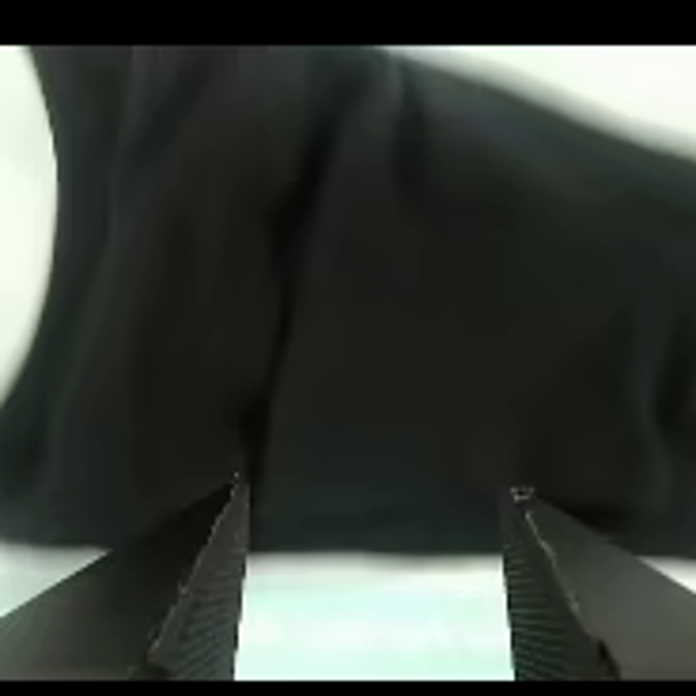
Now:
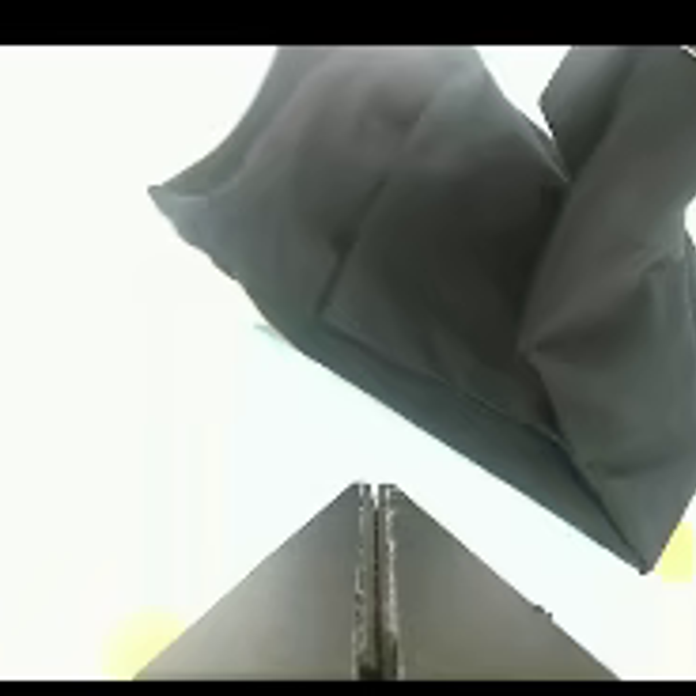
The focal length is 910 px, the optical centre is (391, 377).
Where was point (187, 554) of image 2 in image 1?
out of view
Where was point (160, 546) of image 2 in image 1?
out of view
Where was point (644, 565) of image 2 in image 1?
out of view
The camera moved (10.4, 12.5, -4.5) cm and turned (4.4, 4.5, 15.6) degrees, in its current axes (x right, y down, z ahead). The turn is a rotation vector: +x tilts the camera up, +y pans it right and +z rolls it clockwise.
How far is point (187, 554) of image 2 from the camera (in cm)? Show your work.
In image 1: out of view, so can't triangulate
Depth by eye ~ 36.9 cm
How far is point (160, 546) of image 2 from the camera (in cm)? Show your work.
In image 1: out of view, so can't triangulate
Depth by eye ~ 36.3 cm
